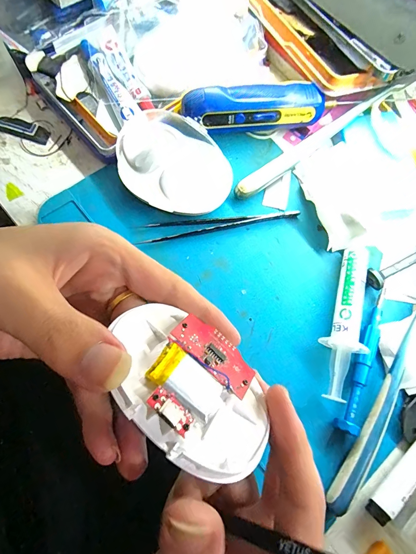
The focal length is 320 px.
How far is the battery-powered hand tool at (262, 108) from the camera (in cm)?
25.1
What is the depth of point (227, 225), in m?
0.24
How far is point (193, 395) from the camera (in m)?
0.13
